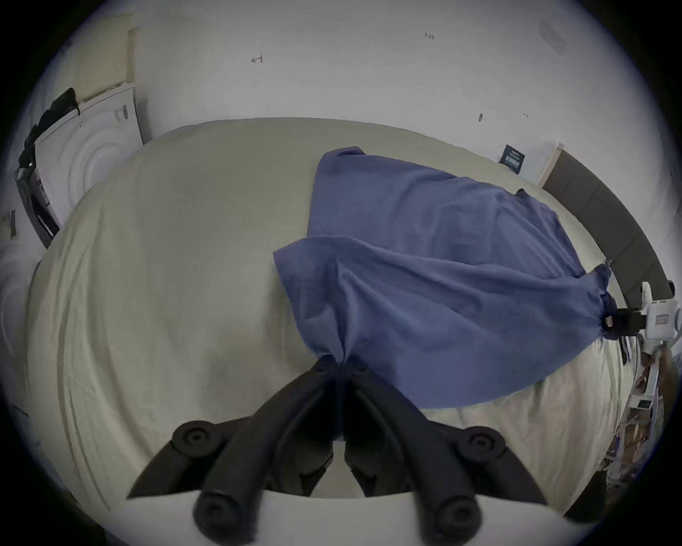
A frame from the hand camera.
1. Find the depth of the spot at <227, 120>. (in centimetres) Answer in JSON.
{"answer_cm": 59.6}
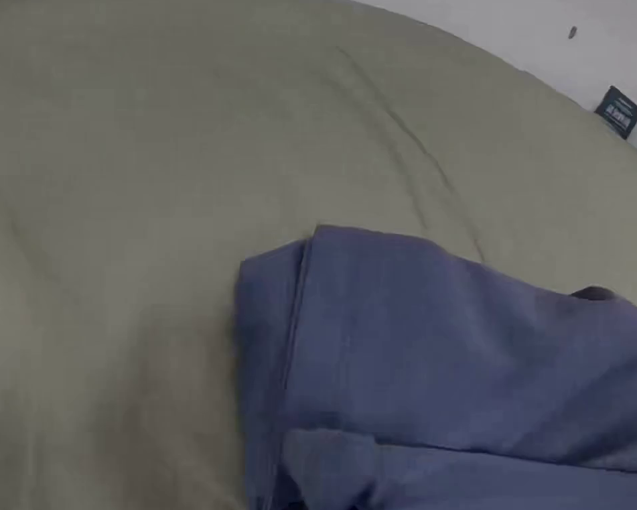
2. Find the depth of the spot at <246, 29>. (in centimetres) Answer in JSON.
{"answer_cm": 38.0}
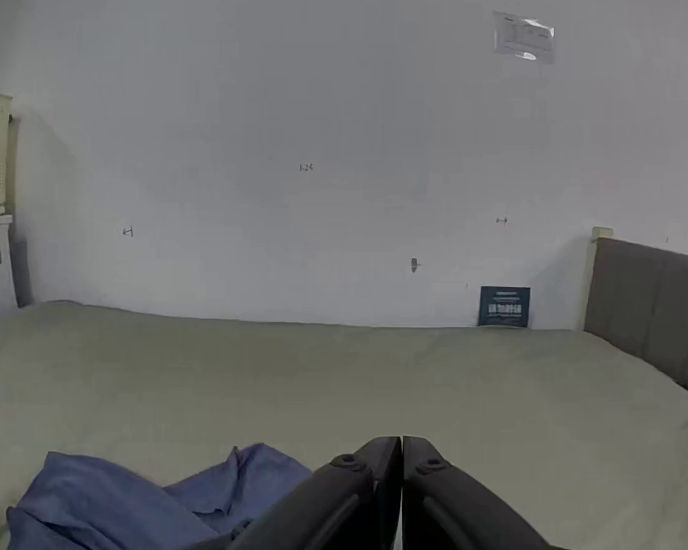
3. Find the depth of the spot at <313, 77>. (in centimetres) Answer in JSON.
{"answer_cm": 96.8}
